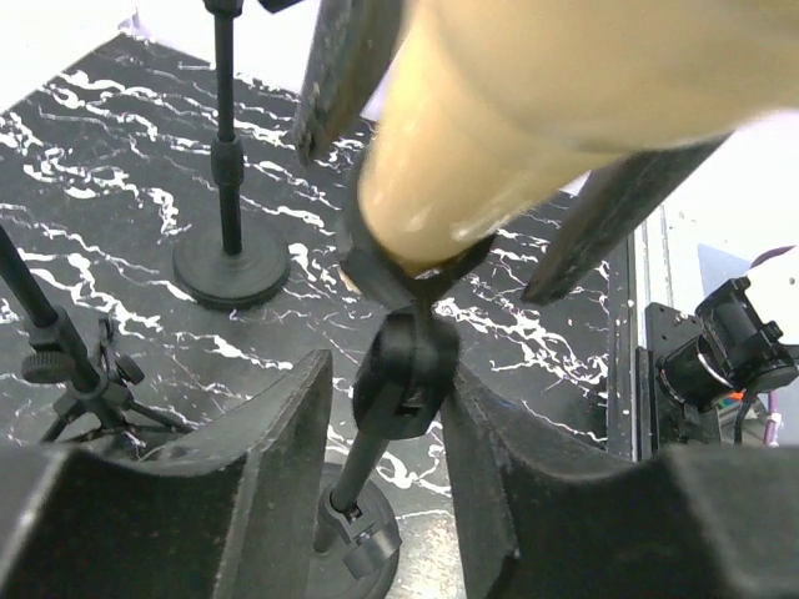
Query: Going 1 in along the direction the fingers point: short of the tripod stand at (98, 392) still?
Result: yes
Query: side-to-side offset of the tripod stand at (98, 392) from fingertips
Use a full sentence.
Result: Measured left/right from the fingertips, the tripod stand at (98, 392) sits 7.0 in to the left.
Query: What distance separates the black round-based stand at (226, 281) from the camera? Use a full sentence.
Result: From where the picture was taken, the black round-based stand at (226, 281) is about 17.7 in away.
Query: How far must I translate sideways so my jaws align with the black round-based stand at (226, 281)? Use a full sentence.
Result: Relative to the jaws, the side-to-side position of the black round-based stand at (226, 281) is 5.9 in to the left.
